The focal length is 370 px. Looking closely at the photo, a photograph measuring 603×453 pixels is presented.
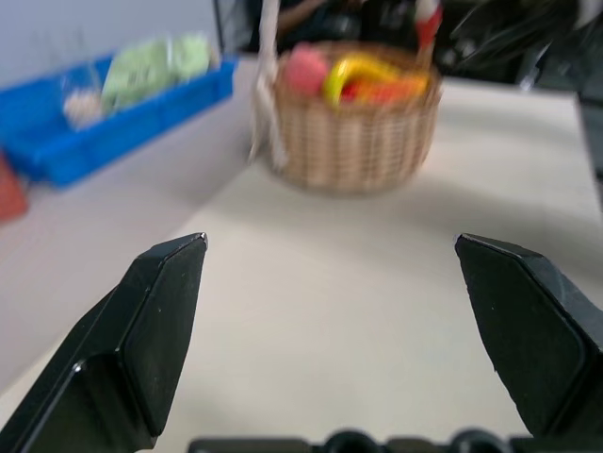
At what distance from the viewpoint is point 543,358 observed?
67 mm

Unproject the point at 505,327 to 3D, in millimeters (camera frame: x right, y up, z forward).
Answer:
(44, -21, 79)

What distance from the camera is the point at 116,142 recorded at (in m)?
0.498

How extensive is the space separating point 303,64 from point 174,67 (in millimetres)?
287

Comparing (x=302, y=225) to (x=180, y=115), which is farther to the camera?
(x=180, y=115)

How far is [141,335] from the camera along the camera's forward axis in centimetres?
6.3

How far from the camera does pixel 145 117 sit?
530 mm

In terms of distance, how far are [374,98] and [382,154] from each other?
0.058 m

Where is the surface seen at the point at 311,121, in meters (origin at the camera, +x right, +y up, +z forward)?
(0.011, 0.109, 0.379)

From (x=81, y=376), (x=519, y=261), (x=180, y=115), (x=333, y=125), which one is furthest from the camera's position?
(x=180, y=115)

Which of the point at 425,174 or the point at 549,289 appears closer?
the point at 549,289

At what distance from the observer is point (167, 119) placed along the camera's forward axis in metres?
0.569

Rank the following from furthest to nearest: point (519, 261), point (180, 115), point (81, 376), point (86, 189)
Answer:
point (180, 115) → point (86, 189) → point (519, 261) → point (81, 376)

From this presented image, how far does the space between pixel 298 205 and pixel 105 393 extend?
1.194 feet

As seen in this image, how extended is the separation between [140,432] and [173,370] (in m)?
0.012

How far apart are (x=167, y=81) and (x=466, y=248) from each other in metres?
0.597

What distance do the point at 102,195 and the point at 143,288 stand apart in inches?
17.47

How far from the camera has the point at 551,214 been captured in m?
0.384

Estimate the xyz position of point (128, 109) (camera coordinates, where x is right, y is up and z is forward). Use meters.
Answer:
(-0.234, 0.161, 0.500)

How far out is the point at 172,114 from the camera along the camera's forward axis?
1.889 ft

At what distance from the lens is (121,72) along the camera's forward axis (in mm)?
638

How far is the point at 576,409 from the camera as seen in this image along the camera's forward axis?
6.3cm

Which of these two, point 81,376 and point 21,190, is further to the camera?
point 21,190
